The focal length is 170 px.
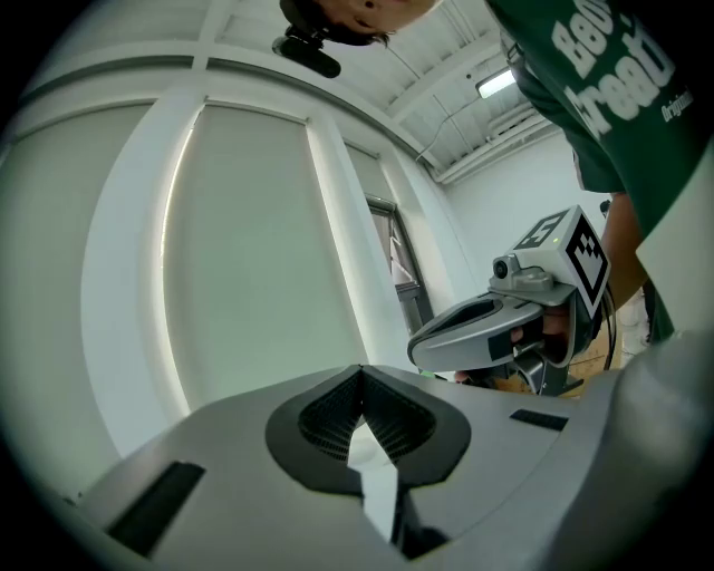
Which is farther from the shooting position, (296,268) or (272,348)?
(296,268)

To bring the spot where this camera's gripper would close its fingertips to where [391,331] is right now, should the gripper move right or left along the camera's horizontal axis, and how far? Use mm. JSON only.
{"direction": "right", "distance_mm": 132}

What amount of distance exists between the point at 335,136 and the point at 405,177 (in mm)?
757

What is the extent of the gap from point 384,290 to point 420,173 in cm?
170.3

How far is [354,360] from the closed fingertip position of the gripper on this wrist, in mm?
689

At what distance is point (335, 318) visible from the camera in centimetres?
73.6

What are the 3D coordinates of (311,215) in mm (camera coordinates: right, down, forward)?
(-235, -359, 802)

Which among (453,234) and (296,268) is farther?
(453,234)

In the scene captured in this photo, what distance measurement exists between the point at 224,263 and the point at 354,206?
0.60 m

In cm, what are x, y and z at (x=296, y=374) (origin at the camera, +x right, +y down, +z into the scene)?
(-23.3, 33.3, 57.1)

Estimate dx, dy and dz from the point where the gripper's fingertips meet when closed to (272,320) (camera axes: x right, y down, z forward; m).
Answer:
(-0.322, 0.074, 0.464)

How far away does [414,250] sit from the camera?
4.616ft

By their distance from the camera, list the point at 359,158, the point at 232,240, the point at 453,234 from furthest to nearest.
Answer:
the point at 453,234 > the point at 359,158 > the point at 232,240

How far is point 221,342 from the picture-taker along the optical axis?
17.53 inches

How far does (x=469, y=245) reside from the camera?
203.2cm

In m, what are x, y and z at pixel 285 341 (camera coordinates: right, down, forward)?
(-0.271, 0.208, 0.580)

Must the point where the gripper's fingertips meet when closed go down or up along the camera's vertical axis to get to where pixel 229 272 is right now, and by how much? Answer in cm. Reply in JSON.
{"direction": "up", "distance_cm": 10.2}

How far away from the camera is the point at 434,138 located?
1533 millimetres

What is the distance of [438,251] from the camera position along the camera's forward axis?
1.26m

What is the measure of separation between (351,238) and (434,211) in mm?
1172

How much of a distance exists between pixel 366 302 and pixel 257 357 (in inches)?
19.34

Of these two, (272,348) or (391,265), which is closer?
(272,348)

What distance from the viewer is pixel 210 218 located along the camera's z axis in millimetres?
497

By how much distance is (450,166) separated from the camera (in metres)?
2.06

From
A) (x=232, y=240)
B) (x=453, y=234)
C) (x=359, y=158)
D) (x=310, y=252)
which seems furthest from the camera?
(x=453, y=234)

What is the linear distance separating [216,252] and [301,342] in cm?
46.6

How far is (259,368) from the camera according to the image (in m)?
0.50
